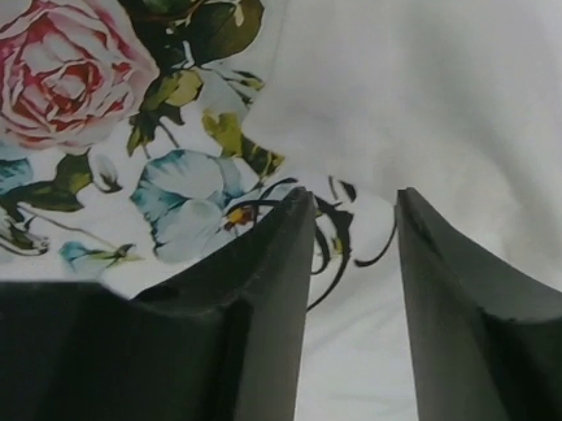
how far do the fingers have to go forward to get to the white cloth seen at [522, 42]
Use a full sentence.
Along the gripper's pointing direction, the white cloth seen at [522, 42] lies ahead of the fingertips by 6.6 centimetres.

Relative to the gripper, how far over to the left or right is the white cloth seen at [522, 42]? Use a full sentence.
The off-center distance of the white cloth seen at [522, 42] from the gripper centerline is 6.2 centimetres to the right.

